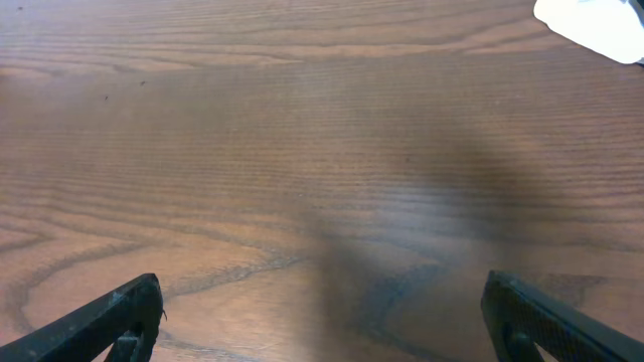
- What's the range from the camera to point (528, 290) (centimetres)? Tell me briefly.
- About 7.9 centimeters from the camera.
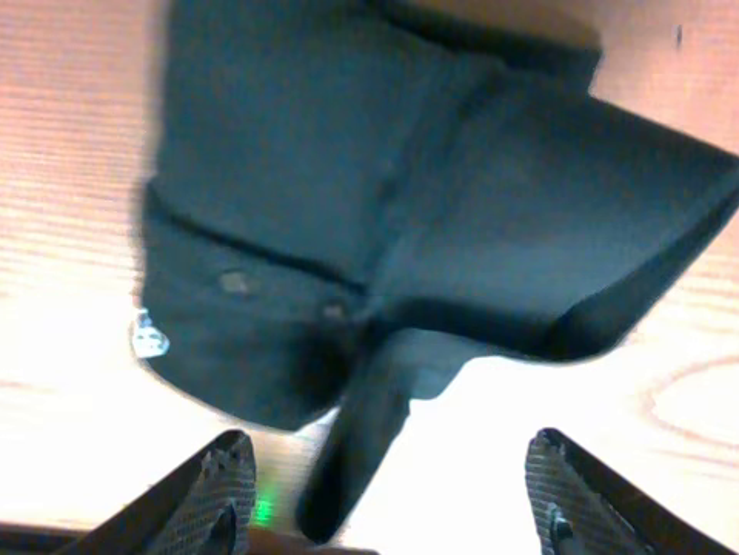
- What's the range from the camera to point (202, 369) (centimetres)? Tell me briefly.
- About 22.7 centimeters from the camera.
